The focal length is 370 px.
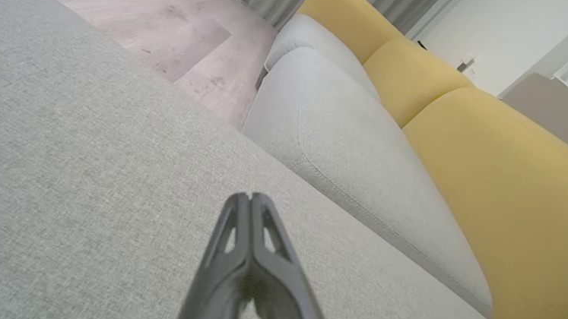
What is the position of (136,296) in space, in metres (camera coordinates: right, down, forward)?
(-0.072, 0.067, 0.172)

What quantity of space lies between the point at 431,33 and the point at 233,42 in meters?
1.703

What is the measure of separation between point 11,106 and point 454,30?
297.6 cm

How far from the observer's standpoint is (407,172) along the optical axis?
34.85 inches

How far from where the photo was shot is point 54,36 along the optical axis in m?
0.301

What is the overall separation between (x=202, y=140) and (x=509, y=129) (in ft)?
3.799

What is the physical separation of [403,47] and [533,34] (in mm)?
666

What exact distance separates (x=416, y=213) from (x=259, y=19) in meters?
2.872

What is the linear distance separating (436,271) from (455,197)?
502mm

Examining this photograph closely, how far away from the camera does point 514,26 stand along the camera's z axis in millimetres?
2130

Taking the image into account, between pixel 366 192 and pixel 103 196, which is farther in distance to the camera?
pixel 366 192

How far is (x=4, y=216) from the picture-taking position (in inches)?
6.11

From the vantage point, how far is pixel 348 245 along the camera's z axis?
373mm

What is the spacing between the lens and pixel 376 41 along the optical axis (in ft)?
8.892

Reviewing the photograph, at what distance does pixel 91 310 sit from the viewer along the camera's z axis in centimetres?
15.3

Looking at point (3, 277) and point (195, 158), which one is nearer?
point (3, 277)

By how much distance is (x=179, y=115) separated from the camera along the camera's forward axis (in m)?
0.341

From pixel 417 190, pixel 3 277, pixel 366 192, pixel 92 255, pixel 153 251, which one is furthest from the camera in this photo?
pixel 417 190

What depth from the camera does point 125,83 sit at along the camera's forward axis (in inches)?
12.57

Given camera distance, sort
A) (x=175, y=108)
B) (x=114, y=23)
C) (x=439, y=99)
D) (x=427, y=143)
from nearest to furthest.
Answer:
(x=175, y=108) < (x=114, y=23) < (x=427, y=143) < (x=439, y=99)

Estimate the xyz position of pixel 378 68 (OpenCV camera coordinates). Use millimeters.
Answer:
(587, -571, 2430)

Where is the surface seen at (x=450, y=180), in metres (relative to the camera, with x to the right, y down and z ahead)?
(0.519, 0.067, 1.215)
